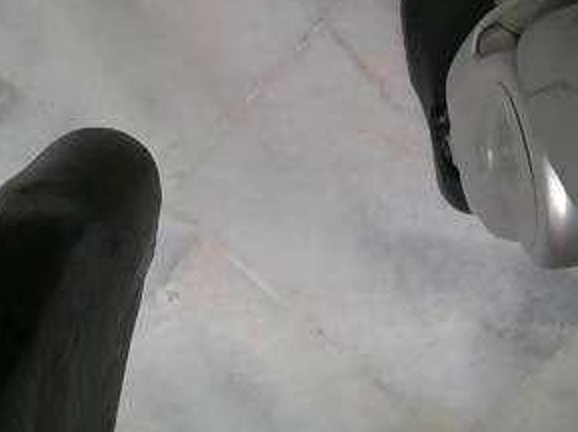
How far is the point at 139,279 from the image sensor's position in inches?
3.99

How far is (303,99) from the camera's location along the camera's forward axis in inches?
23.31

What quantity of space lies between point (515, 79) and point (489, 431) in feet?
1.515

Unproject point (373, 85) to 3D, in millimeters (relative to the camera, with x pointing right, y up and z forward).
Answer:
(61, 95, 582)

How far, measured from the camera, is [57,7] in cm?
59.4

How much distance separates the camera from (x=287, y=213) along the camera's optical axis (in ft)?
2.039

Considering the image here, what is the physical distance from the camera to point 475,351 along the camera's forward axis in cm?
63.5

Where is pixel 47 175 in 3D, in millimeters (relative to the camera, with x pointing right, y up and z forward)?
(-25, 4, 87)

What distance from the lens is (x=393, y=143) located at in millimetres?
593

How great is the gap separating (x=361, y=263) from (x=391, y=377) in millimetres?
97

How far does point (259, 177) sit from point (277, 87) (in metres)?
0.070

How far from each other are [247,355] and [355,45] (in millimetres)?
259

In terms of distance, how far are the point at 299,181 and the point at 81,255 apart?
0.537 meters

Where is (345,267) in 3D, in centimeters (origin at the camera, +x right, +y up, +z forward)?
(4.4, -3.8, 62.9)

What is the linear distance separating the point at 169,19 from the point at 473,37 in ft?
1.067

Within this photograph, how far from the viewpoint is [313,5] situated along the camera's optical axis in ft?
1.868

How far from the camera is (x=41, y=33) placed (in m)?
0.602

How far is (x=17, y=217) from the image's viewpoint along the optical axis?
0.078 meters
